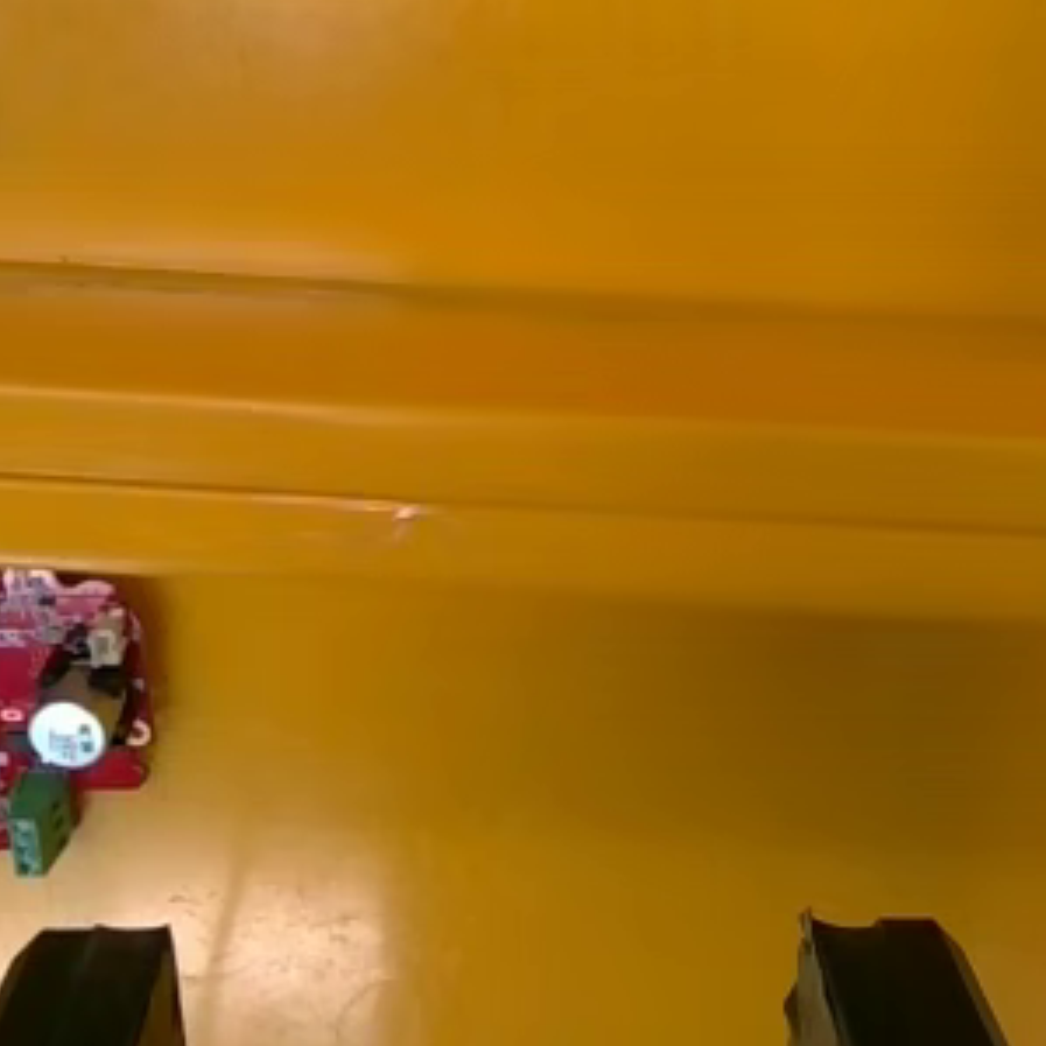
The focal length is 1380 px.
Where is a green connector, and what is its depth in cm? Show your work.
Pixel: (40, 816)
Endpoints: (40, 771), (40, 876)
Apparent size = 876 - 771 = 105 px
Real size: about 2.1 cm
Depth = focal length * real size / apparent size = 1380 * 2.1 / 105 = 27.6 cm
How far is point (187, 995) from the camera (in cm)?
31.0
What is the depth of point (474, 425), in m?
0.211
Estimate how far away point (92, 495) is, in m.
0.214
